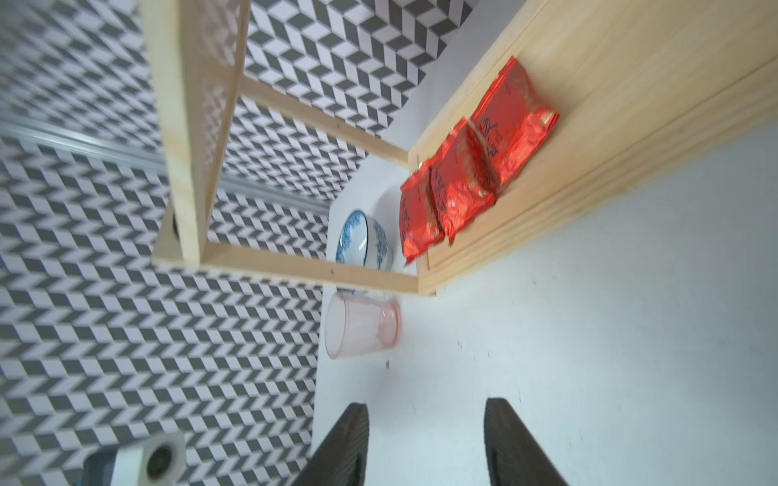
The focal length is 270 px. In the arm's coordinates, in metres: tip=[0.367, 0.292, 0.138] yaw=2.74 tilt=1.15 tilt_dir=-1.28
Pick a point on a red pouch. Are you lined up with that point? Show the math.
Red pouch: pixel (514, 120)
Spot straight below the gripper: (407, 407)
Error right in the image ≈ 0.003 m
Error up in the image ≈ 0.161 m
Image right, in the arm's axes = (cos(yaw), sin(yaw)) = (cos(2.74), sin(2.74)) = (-0.920, 0.391)
Image up, in the arm's axes = (-sin(yaw), cos(yaw)) = (-0.391, -0.920)
Move = error right * image right + error up * image up = 0.003 * (-0.920, 0.391) + 0.161 * (-0.391, -0.920) = (-0.066, -0.147) m
Target = tip + move = (0.367, 0.292) + (-0.066, -0.147) = (0.301, 0.145) m
Length of the move = sqrt((-0.066)^2 + (-0.147)^2) = 0.161 m
Lined up (within 0.02 m)? 0.161 >= 0.02, so no
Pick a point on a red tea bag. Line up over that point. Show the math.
Red tea bag: pixel (419, 227)
Spot straight below the gripper: (407, 407)
Error right in the image ≈ -0.100 m (measured parallel to the ground, though from here the point appears right of the landing spot)
Error up in the image ≈ 0.120 m
Image right, in the arm's axes = (cos(yaw), sin(yaw)) = (cos(2.74), sin(2.74)) = (-0.920, 0.391)
Image up, in the arm's axes = (-sin(yaw), cos(yaw)) = (-0.391, -0.920)
Move = error right * image right + error up * image up = -0.100 * (-0.920, 0.391) + 0.120 * (-0.391, -0.920) = (0.045, -0.149) m
Target = tip + move = (0.367, 0.292) + (0.045, -0.149) = (0.412, 0.143) m
Length of the move = sqrt(0.045^2 + (-0.149)^2) = 0.156 m
Already lined up (within 0.02 m)? 0.156 >= 0.02, so no
